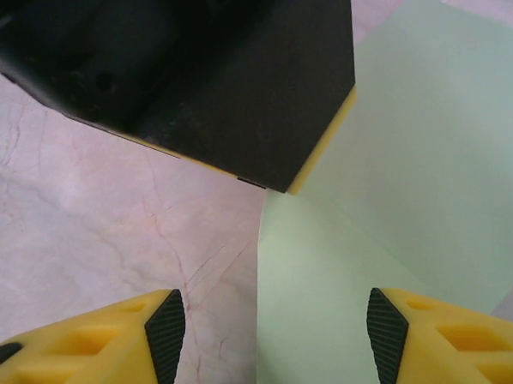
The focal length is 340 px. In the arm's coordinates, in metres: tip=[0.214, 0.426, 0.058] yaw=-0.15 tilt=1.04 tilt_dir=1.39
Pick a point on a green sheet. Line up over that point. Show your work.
Green sheet: pixel (424, 197)
Going straight down, the gripper lands at: (270, 334)
Error right in the image ≈ 0.076 m
Error up in the image ≈ 0.063 m
Image right, in the arm's axes = (cos(yaw), sin(yaw)) = (cos(-0.15), sin(-0.15)) = (0.989, -0.149)
Image up, in the arm's axes = (-sin(yaw), cos(yaw)) = (0.149, 0.989)
Move = error right · image right + error up · image up = 0.076 · (0.989, -0.149) + 0.063 · (0.149, 0.989) = (0.085, 0.051) m
Target = tip + move = (0.214, 0.426) + (0.085, 0.051) = (0.299, 0.477) m
Distance to move = √(0.085² + 0.051²) = 0.099 m
Lined up before moving (within 0.02 m)? 0.099 ≥ 0.02, so no
